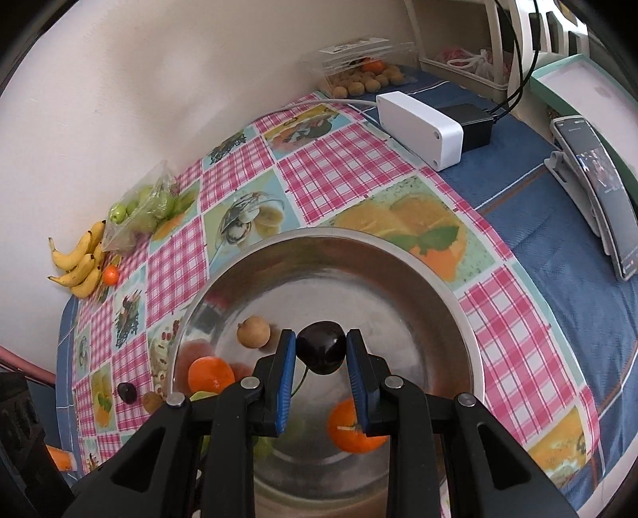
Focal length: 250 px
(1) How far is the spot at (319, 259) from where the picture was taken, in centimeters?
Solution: 18.9 centimeters
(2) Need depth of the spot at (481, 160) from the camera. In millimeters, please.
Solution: 191 millimeters
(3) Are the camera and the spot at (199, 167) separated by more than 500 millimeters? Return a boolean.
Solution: false
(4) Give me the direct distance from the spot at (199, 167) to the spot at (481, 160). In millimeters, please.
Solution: 451 millimeters
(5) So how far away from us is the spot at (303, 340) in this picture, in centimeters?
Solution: 12.2 centimeters
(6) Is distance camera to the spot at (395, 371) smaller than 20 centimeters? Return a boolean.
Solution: true
